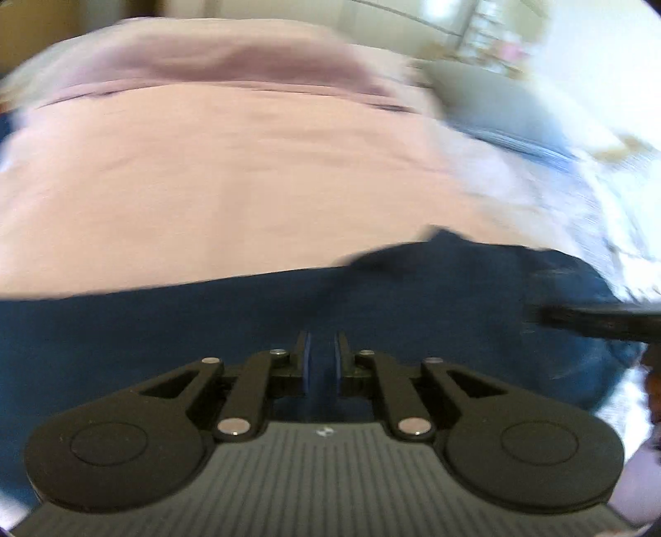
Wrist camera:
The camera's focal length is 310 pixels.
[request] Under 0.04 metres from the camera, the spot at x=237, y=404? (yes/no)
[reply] No.
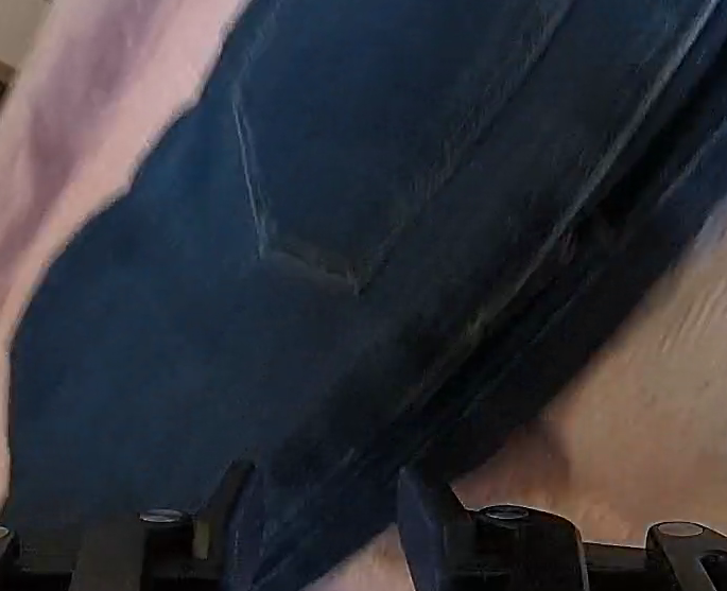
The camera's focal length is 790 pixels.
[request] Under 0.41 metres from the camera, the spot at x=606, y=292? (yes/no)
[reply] Yes.
